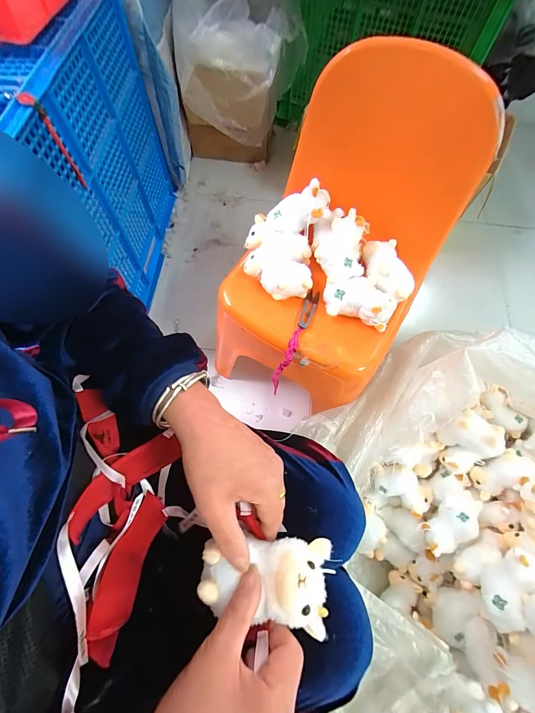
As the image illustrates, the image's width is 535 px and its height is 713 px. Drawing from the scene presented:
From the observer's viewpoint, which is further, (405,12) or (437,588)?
(405,12)

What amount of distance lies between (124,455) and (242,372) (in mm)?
538

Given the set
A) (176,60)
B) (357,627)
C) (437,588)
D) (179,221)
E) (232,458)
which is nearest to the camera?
(232,458)

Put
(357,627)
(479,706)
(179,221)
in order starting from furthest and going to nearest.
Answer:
(179,221) > (479,706) > (357,627)

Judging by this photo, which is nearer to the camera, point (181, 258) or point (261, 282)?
point (261, 282)

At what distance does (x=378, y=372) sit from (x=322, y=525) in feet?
1.315

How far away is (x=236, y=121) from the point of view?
0.952 metres

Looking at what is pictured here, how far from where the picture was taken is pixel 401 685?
0.460m

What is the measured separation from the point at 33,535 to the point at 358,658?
0.296 m

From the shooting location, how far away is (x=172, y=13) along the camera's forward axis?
769 millimetres

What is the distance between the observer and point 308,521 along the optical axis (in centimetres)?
31.2

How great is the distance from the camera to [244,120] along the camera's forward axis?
0.950 m

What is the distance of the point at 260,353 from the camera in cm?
60.4

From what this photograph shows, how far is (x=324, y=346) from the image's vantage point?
1.735ft

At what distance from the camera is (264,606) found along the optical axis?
0.248m

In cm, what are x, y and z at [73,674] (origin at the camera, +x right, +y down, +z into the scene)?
(-16.0, 26.2, 25.6)

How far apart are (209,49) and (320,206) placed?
0.600 m

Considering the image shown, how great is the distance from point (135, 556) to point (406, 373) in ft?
1.745

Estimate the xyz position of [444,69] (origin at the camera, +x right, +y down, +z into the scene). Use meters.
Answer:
(0.247, -0.402, 0.434)

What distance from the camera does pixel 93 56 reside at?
574 mm

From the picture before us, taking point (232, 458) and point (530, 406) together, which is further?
point (530, 406)

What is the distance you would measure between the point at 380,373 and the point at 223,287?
36.3 cm

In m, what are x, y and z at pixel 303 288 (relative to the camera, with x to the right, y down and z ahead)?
(0.064, -0.121, 0.551)
